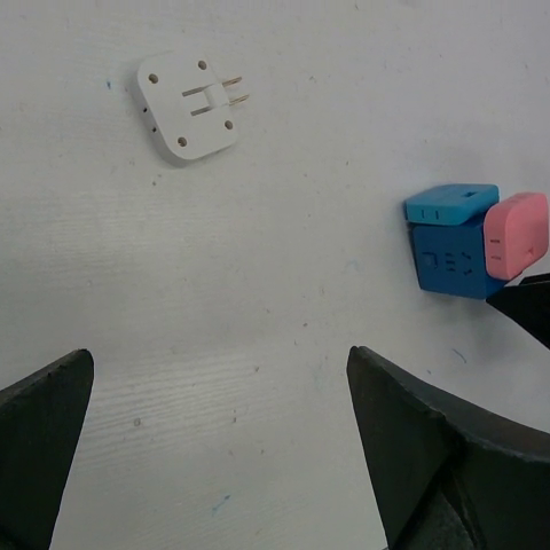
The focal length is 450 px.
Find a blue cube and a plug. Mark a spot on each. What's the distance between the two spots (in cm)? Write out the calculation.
Blue cube: at (448, 252), depth ~ 35.4 cm
Plug: at (186, 103), depth ~ 27.2 cm
Difference across the image ~ 21.6 cm
Depth difference = 35.4 - 27.2 = 8.2 cm
Distance = sqrt(difference across the image**2 + depth difference**2) = sqrt(21.6**2 + 8.2**2) = 23.1 cm
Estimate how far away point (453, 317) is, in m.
0.410
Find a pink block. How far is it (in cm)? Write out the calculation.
Pixel: (517, 222)
Opposite edges: (516, 195), (516, 276)
Span in the image = 276 - 195 = 81 px
Physical span ~ 6.0 cm
Depth = focal length * physical span / span in the image = 450 * 6.0 / 81 = 33.3 cm
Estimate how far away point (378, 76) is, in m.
0.379
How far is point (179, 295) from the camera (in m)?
0.279
